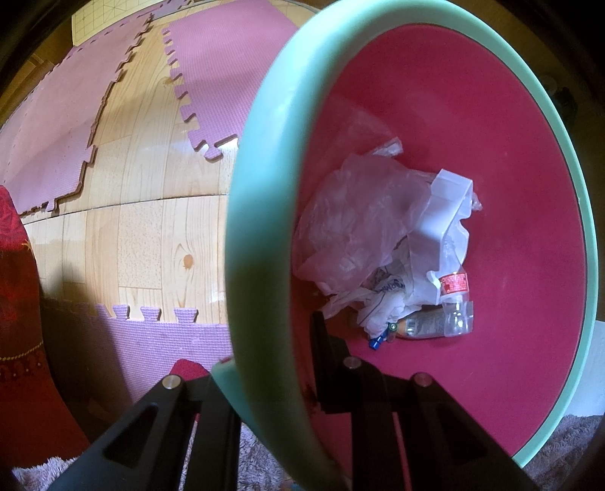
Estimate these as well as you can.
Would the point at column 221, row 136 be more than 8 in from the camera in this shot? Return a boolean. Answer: true
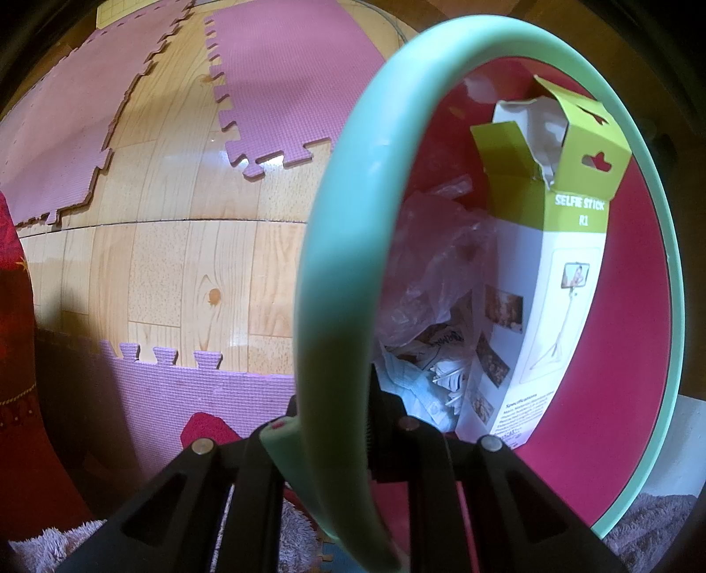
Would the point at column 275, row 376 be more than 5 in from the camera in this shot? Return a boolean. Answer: true
